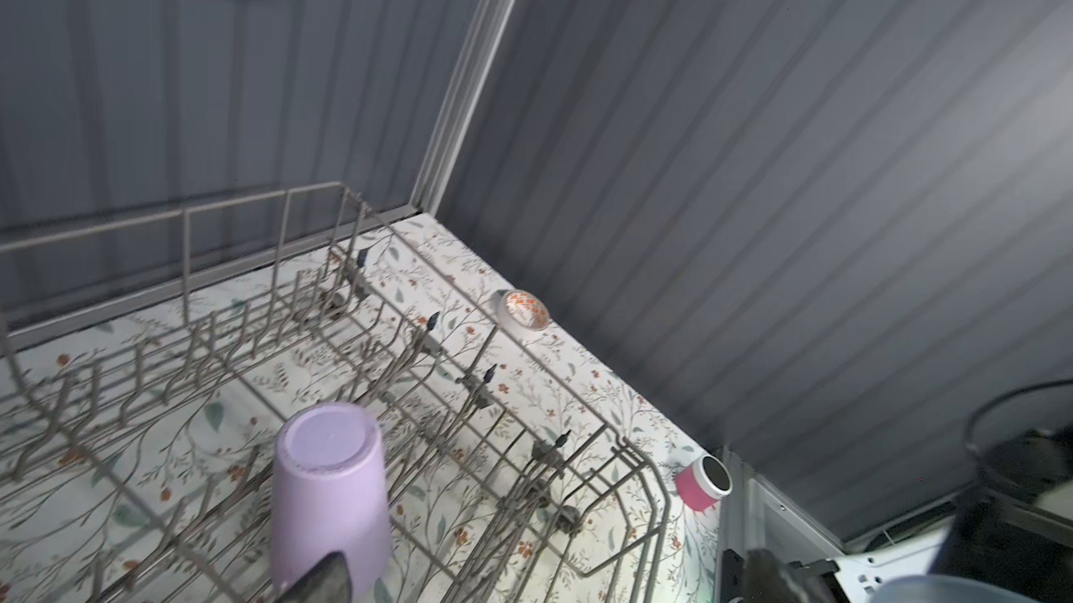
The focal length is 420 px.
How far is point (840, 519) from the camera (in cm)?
76.6
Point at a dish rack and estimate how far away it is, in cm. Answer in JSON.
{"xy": [182, 418], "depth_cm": 38.0}
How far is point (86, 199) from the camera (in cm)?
36.3
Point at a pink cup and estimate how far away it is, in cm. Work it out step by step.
Location: (702, 483)
Edges: (681, 498), (726, 468)
Apparent size = √((726 − 681)² + (498 − 468)²) = 54 px
Actual size ≈ 7.9 cm
Distance from the camera = focal length × actual size ÷ apparent size = 420 × 7.9 ÷ 54 = 61.4 cm
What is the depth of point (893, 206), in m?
0.55
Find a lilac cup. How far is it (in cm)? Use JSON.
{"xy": [328, 476], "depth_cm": 24.8}
